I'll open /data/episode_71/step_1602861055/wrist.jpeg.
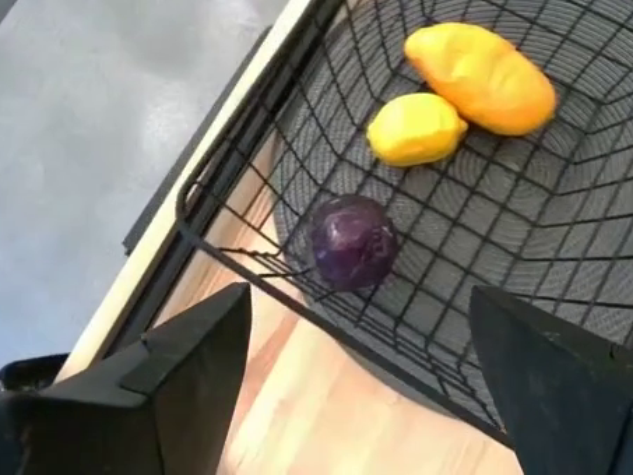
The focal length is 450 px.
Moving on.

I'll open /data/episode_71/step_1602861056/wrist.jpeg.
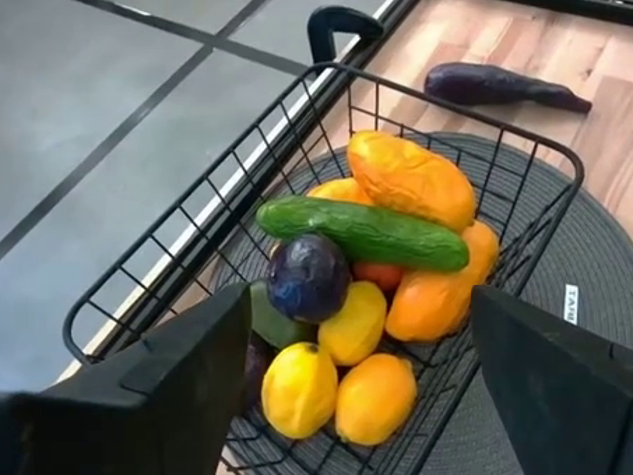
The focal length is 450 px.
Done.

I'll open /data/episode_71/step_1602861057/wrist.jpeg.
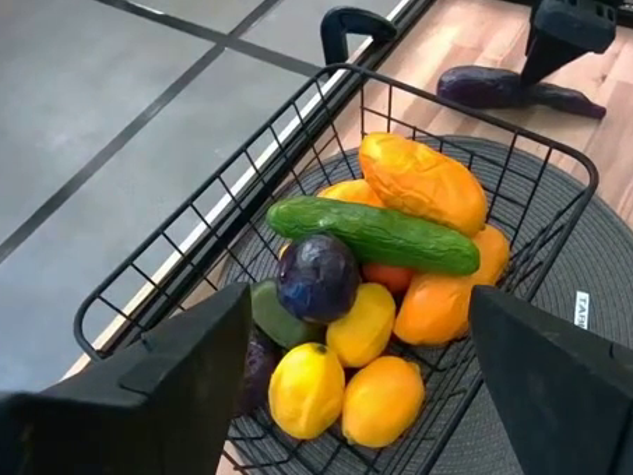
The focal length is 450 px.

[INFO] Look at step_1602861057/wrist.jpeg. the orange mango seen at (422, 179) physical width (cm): 5
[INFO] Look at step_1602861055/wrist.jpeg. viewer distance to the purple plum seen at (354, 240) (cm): 29
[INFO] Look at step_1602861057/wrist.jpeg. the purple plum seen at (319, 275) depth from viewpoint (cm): 30
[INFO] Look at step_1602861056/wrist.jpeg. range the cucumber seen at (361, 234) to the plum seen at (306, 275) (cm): 5
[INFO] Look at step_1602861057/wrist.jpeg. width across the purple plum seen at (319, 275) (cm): 6
